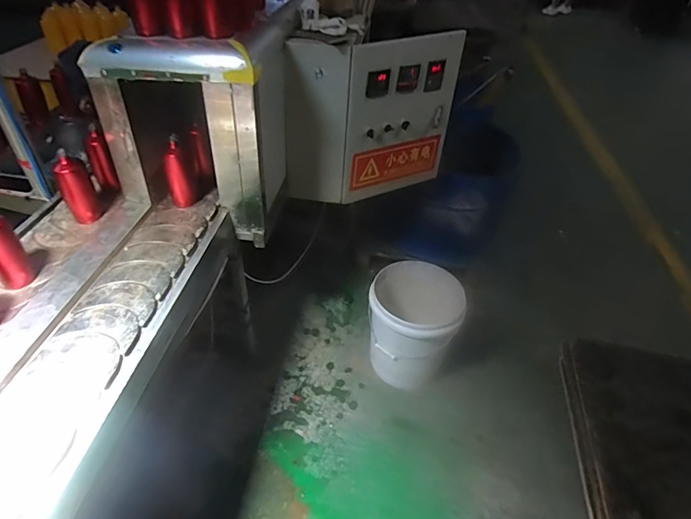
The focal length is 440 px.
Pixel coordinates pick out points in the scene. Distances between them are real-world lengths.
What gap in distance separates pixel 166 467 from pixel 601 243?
7.712 feet

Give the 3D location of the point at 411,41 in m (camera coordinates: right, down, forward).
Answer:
(0.178, -0.603, 1.211)

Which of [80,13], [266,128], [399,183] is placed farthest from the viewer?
[80,13]

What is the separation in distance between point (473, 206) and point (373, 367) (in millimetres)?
746

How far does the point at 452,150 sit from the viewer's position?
2.31 metres

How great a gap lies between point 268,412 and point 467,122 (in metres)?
1.68

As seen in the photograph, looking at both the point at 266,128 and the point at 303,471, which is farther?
the point at 303,471

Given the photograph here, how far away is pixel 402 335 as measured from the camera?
57.20 inches

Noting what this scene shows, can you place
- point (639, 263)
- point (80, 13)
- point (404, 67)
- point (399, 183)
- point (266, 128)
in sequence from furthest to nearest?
point (639, 263) > point (80, 13) > point (399, 183) > point (404, 67) > point (266, 128)

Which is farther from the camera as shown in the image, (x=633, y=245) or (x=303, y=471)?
(x=633, y=245)

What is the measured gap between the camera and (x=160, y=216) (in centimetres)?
116.4

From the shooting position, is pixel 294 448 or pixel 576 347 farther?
pixel 576 347

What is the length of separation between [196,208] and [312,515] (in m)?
0.93

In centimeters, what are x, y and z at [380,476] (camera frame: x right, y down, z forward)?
(10.1, 65.5, 137.0)

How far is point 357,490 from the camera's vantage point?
1334 millimetres

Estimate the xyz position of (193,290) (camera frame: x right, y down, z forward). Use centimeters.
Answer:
(-35.9, 7.3, 101.1)

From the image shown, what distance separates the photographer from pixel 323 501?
1.30m

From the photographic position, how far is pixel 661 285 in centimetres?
227.1

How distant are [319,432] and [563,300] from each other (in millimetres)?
1706

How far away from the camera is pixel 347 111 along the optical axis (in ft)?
4.11

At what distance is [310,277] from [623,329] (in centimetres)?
159.4

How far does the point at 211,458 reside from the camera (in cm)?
139.5

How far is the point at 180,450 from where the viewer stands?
135.1 cm
